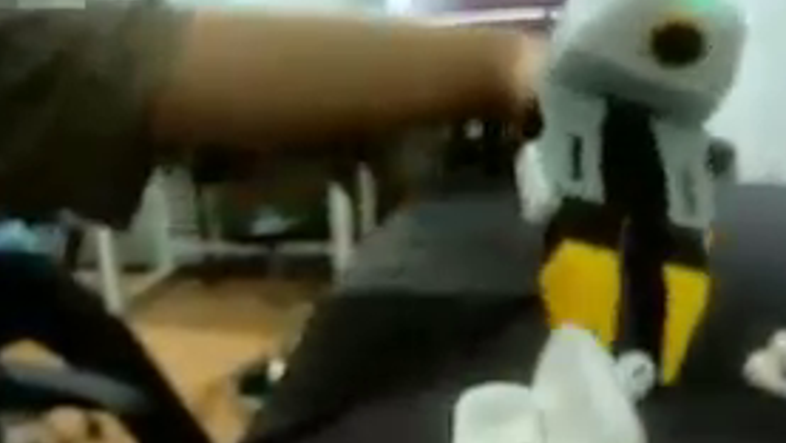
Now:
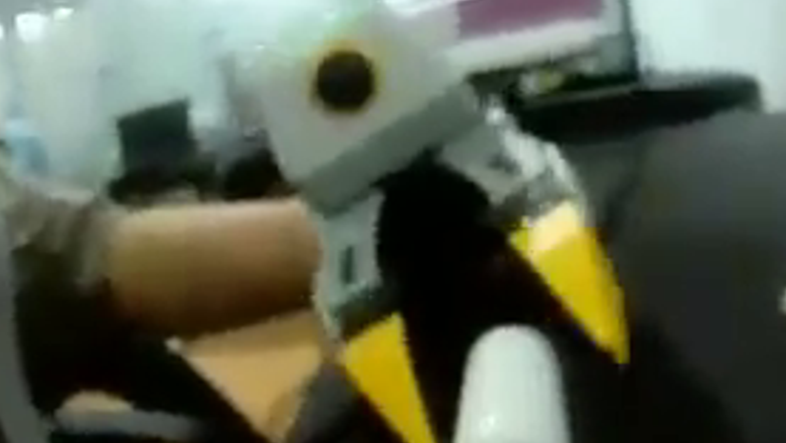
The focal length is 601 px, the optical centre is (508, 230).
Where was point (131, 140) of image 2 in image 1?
hidden
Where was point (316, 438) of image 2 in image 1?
[283, 429]
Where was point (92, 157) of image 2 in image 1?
hidden
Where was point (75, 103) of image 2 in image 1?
hidden
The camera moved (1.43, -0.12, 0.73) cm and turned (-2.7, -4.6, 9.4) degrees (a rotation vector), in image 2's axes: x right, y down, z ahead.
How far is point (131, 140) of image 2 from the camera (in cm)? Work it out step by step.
In image 1: hidden, so can't triangulate
Estimated depth: about 206.5 cm
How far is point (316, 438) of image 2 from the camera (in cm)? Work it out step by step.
In image 1: (283, 429)
Lens distortion: too large to triangulate
Estimated depth: about 17.9 cm
